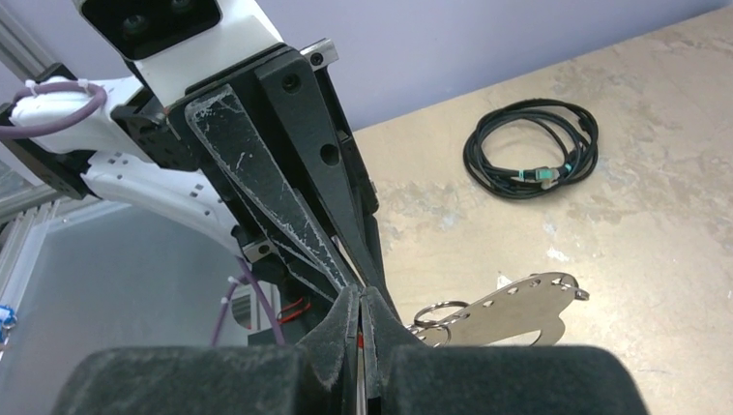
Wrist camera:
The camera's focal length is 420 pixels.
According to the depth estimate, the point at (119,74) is 0.584 meters from the camera.
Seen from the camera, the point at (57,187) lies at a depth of 0.460 meters.
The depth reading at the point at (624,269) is 0.453 meters.
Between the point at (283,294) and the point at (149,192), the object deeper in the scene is the point at (283,294).
